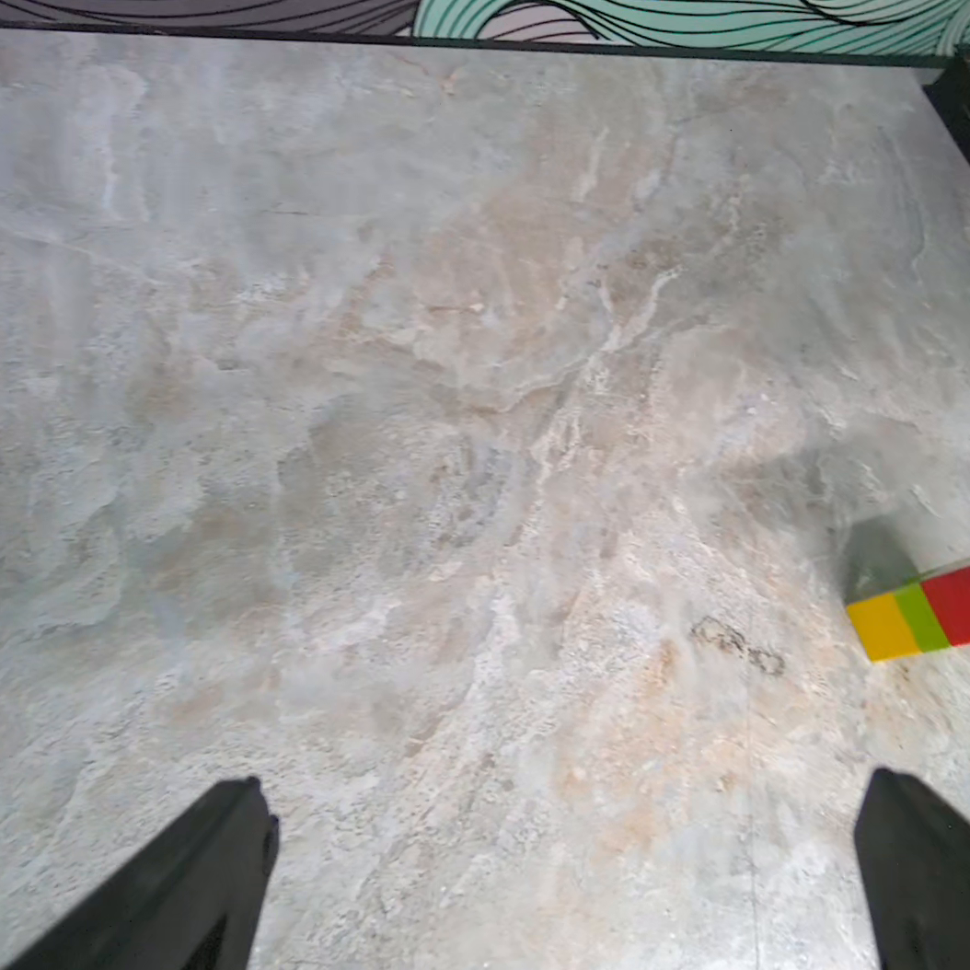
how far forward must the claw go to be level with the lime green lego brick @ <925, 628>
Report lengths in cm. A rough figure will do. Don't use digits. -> Eighteen centimetres.
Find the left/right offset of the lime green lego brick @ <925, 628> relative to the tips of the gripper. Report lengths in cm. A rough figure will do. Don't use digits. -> Eighteen centimetres right.
